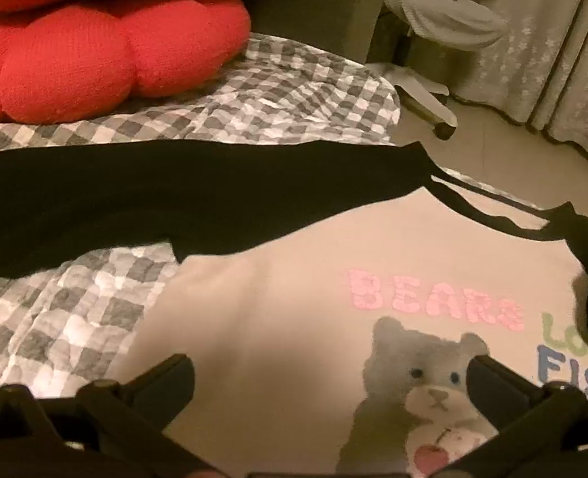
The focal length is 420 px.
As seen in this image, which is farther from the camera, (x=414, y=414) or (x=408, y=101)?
(x=408, y=101)

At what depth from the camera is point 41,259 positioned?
21.2cm

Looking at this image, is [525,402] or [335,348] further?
[335,348]

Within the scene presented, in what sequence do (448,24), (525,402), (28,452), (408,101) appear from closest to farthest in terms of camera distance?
1. (28,452)
2. (525,402)
3. (448,24)
4. (408,101)

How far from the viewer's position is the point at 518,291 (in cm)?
23.7

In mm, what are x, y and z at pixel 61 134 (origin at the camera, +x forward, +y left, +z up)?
(312, 195, 89)

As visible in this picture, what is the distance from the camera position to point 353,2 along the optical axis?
46.9 centimetres

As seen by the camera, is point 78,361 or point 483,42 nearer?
point 78,361

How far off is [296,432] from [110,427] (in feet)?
0.33

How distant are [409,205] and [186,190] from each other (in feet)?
0.48

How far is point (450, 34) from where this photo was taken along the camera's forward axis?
1.03m

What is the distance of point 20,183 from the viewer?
0.24 metres

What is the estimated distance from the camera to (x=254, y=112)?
0.38 m

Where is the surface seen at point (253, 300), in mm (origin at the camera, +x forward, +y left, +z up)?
(202, 20, -29)

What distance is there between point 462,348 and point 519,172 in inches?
50.00

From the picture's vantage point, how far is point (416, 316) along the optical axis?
0.21m

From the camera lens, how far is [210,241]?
0.23 meters

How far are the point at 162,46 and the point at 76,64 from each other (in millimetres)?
78

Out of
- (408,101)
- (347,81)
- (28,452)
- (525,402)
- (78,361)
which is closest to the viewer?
(28,452)

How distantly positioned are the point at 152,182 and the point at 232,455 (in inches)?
6.92

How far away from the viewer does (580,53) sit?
1250 mm

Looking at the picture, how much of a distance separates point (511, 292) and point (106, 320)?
22.7 cm

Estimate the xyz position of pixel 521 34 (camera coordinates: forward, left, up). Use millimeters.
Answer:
(1346, -863, 811)
